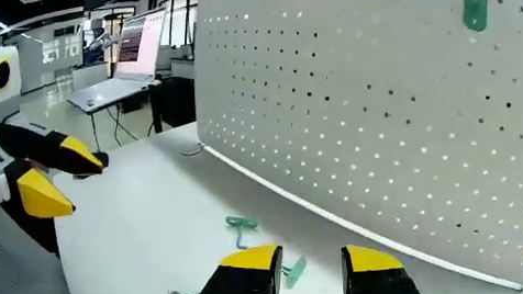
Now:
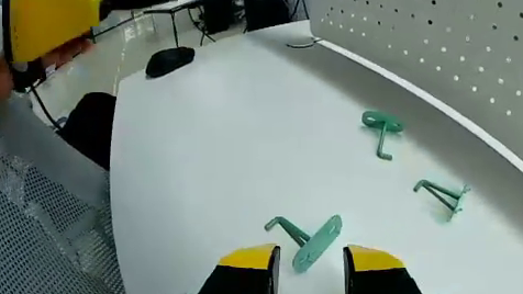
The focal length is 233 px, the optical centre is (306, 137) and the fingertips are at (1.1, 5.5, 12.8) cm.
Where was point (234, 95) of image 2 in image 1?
[139, 203]
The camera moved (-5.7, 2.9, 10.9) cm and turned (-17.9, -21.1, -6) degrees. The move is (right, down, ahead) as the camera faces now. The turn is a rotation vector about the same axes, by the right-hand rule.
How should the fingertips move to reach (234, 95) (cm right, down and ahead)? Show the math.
Same point in image 1: (139, 203)
Lens distortion: too large to triangulate
Depth ≈ 28.1 cm
Right of the camera ≈ -9.1 cm
Down from the camera ≈ -5.2 cm
From the fingertips = (right, down, depth) - fingertips = (-9.1, -5.2, 28.1) - (1.1, 5.5, 12.8) = (-10.2, -10.7, 15.3) cm
Would closing now pinch that exact spot? no
